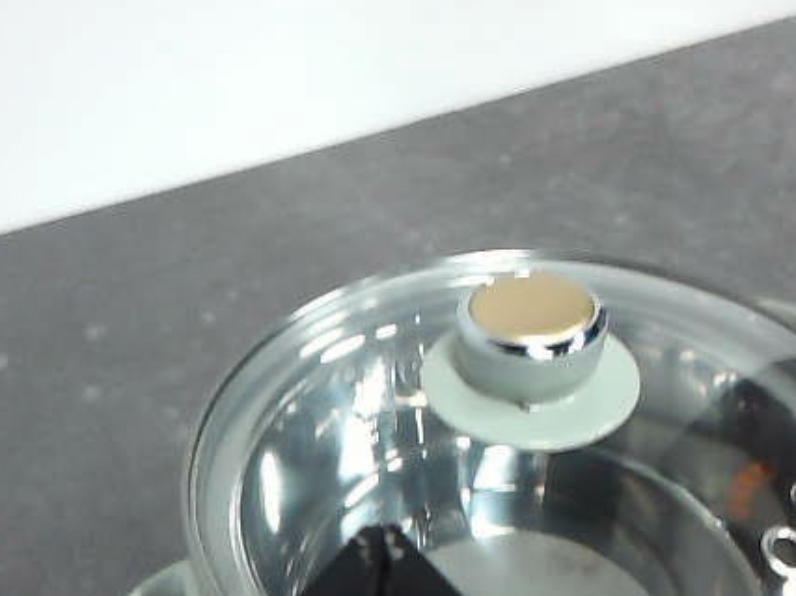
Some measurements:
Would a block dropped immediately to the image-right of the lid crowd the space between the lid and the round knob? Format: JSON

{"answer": "no"}

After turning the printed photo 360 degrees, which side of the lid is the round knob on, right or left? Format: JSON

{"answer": "left"}

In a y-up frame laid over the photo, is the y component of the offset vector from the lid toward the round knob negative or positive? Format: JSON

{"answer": "positive"}

